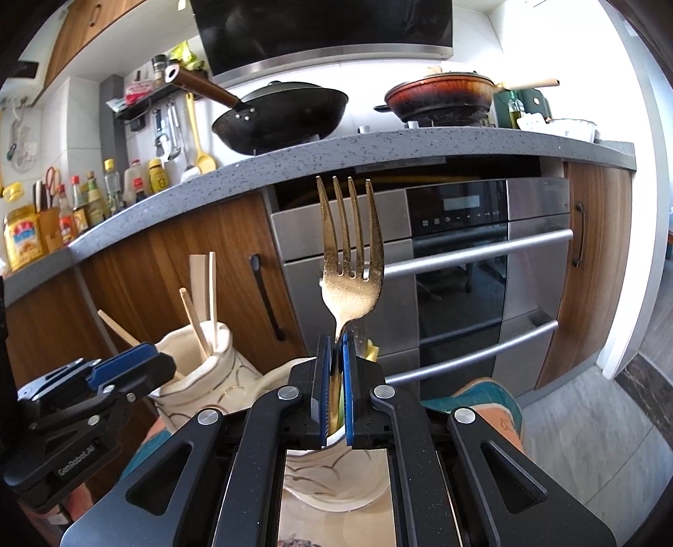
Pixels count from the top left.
- Give the 3D distance separating the spot at 555,241 and the spot at 325,75. (Unit: cm)
- 88.1cm.
- Which is closer to the camera if you compare the spot at 325,75 and the spot at 162,315?
- The spot at 162,315.
- Next, the distance between the spot at 162,315 and the spot at 406,296. (Unit: cm)
- 44.3cm.
- Depth to the spot at 165,132, please. (Unit: cm)
- 70.6cm.
- For this photo, is the spot at 461,191 or the spot at 406,296 closer to the camera?
- The spot at 461,191.
- Could you estimate how far the spot at 353,121 is from the camera, in cm?
- 80.6cm.
